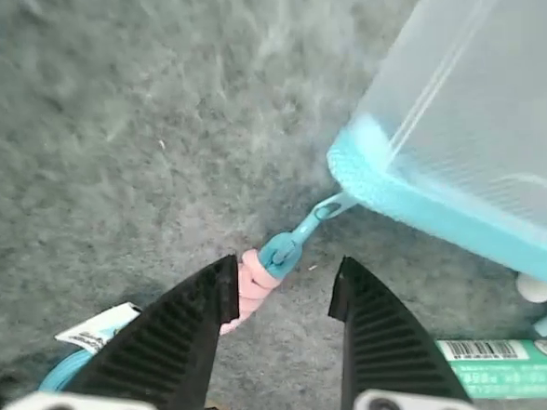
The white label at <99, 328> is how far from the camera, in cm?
16 cm
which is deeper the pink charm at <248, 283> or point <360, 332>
the pink charm at <248, 283>
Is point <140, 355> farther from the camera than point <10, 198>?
no
